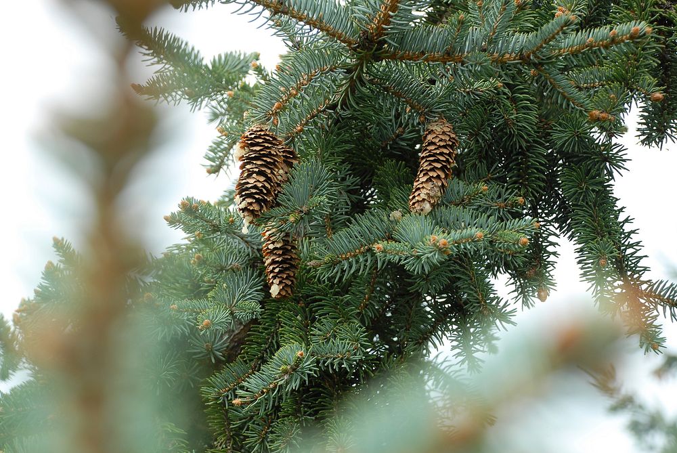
### How far does the hanging pine cone seen at (x=260, y=170) lie from the point of view of this shot?
Roughly 73.8 centimeters from the viewpoint.

### Would you mind estimating how wide the hanging pine cone seen at (x=260, y=170) is?
roughly 4.0 centimeters

### Work out how long the hanging pine cone seen at (x=260, y=170) is.
About 8.2 centimeters, I think.

